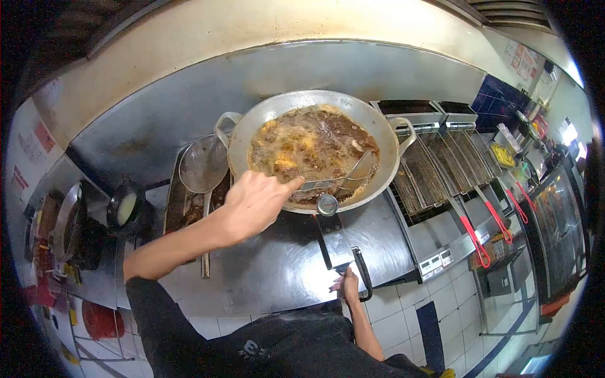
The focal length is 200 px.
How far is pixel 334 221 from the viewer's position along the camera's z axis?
682 mm

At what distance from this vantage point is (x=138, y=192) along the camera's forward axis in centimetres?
65.5

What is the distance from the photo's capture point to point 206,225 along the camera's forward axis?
22.8cm

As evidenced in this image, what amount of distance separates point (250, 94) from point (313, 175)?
1.473ft

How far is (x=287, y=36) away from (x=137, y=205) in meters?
0.97

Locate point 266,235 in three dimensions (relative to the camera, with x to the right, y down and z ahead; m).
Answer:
(-0.152, 0.197, 0.777)

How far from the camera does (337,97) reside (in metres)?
0.77

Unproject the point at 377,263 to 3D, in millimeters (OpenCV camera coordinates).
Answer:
(284, 290, 673)

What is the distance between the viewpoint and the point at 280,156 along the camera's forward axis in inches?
25.59

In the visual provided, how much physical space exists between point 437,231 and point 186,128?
4.157ft

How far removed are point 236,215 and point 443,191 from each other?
0.93 m

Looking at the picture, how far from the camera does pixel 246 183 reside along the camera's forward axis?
10.37 inches

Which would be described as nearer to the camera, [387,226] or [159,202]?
[387,226]

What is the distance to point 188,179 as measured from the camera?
789mm

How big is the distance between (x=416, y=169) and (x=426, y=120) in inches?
9.62

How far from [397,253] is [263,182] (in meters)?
0.66

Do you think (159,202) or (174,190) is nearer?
(174,190)

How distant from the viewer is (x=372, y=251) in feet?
2.28

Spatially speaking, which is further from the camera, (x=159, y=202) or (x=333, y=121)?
(x=159, y=202)

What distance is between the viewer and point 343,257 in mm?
639

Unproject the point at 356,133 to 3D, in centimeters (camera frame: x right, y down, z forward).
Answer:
(20.5, -21.1, 70.9)
